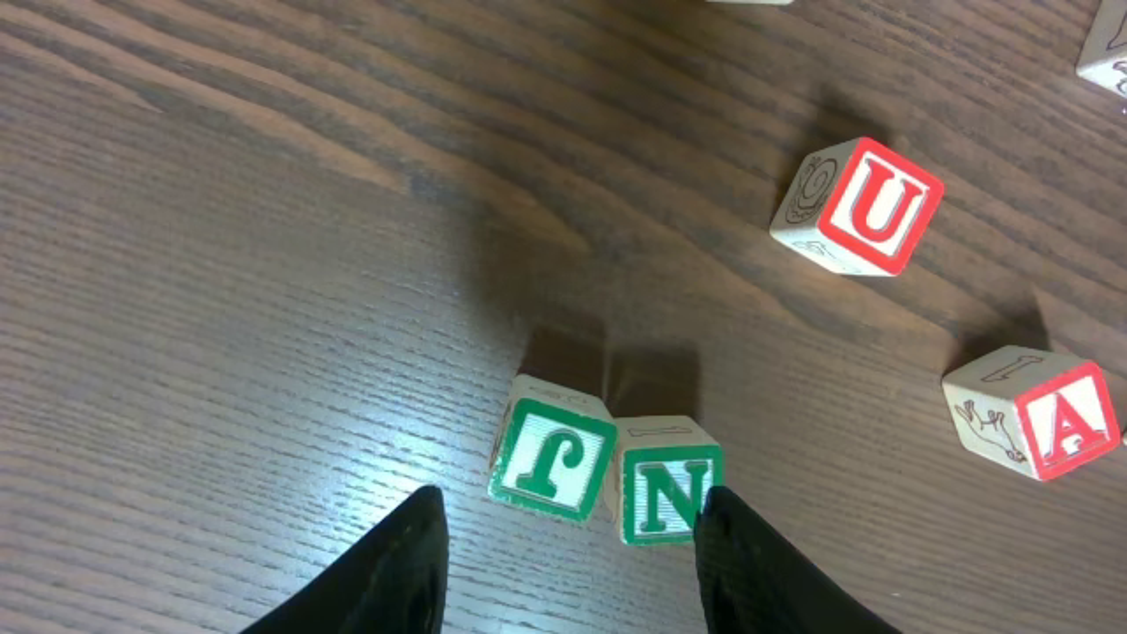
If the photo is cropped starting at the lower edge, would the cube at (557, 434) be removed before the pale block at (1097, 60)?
yes

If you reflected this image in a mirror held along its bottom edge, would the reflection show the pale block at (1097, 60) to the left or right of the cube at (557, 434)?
right

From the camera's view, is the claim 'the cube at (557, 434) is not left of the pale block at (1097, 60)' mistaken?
yes

